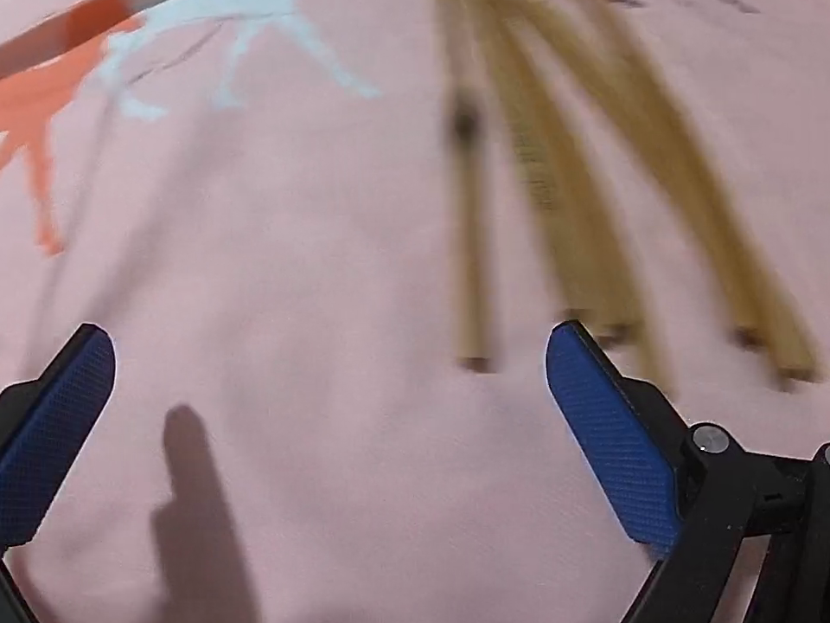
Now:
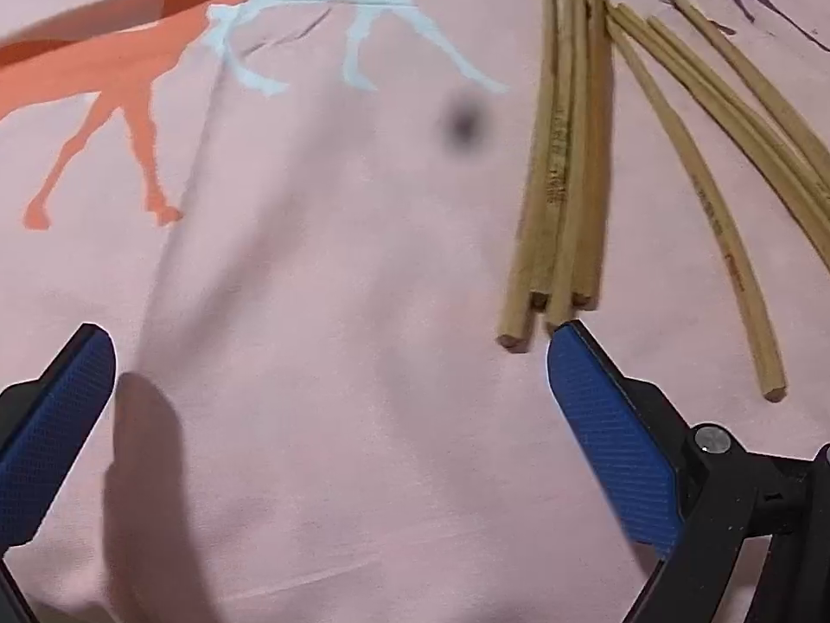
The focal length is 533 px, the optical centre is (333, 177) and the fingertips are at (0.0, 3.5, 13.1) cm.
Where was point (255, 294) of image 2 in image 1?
[122, 317]
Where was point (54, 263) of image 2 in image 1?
out of view
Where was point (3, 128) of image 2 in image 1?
out of view
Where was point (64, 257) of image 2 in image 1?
out of view
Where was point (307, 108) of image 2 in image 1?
[183, 132]
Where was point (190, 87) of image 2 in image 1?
[82, 121]
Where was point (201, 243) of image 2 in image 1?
[81, 272]
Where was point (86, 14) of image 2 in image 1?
out of view
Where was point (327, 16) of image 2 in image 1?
[213, 34]
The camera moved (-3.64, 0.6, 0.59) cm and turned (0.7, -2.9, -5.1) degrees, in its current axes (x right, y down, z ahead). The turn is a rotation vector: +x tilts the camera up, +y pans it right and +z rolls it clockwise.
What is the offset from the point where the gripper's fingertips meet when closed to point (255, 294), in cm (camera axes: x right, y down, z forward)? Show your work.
Same point in image 1: (122, 317)
Lens distortion: too large to triangulate
Depth ≈ 14.1 cm
Right of the camera = (x - centre x) × depth / focal length = (255 - 333) × 14.1 / 533 = -2.1 cm
Down from the camera = (y - centre y) × depth / focal length = (294 - 177) × 14.1 / 533 = 3.1 cm
From the fingertips = (right, down, depth) - fingertips = (-2.1, 3.1, 14.1) - (0.0, 3.5, 13.1) = (-2.1, -0.4, 1.0) cm
Is that point where the fingertips would close? maybe
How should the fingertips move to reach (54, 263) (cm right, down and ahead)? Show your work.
Same point in image 1: out of view, so can't triangulate
Depth ≈ 15.2 cm
Right of the camera ≈ -8.9 cm
Down from the camera ≈ 2.7 cm
From the fingertips = (right, down, depth) - fingertips = (-8.9, 2.7, 15.2) - (0.0, 3.5, 13.1) = (-8.9, -0.8, 2.1) cm
Is that point where the fingertips would close? no
